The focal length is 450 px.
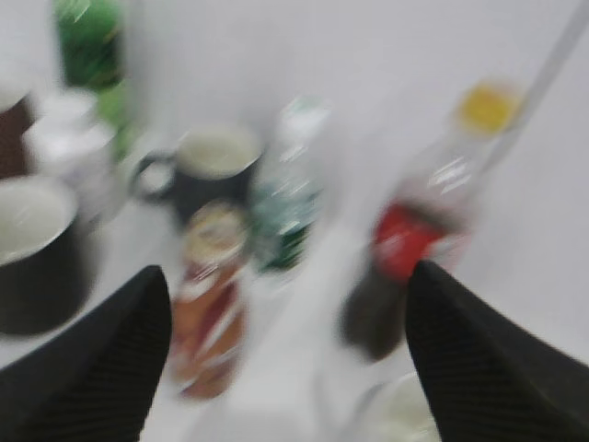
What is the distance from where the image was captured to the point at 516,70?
0.335 metres

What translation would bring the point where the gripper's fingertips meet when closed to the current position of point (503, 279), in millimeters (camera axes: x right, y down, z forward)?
(129, 21, 160)

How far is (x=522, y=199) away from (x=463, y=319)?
9.86 inches

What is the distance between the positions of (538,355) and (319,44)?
345 mm

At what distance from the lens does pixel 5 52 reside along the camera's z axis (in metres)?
0.508

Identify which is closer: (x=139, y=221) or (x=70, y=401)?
(x=70, y=401)

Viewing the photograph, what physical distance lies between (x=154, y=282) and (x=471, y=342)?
7.0cm

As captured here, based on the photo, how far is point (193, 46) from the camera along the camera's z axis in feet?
1.404

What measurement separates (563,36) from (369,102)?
0.143 metres

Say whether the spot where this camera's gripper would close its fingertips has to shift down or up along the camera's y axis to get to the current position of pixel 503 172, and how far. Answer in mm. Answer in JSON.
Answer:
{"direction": "up", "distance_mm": 48}

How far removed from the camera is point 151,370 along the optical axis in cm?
10.6

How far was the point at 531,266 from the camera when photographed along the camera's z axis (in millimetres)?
282

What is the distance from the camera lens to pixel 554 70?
327 millimetres

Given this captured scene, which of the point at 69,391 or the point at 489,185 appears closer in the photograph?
the point at 69,391

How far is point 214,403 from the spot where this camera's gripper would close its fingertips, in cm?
16.7

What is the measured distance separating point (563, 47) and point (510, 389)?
0.328 metres

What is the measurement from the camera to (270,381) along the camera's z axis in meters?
0.267

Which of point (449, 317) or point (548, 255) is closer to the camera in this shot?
point (449, 317)

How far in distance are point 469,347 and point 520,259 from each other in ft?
0.747

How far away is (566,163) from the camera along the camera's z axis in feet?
1.047

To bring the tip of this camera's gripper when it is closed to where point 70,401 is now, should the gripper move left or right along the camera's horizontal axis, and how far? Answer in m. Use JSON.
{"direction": "left", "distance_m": 0.034}

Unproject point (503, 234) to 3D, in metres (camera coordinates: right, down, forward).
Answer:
(0.134, 0.019, 0.294)

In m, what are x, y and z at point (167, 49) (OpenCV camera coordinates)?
(-0.125, -0.150, 0.439)

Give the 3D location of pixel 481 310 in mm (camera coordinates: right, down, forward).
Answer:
(37, 21, 91)

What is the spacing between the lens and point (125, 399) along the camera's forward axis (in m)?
0.092
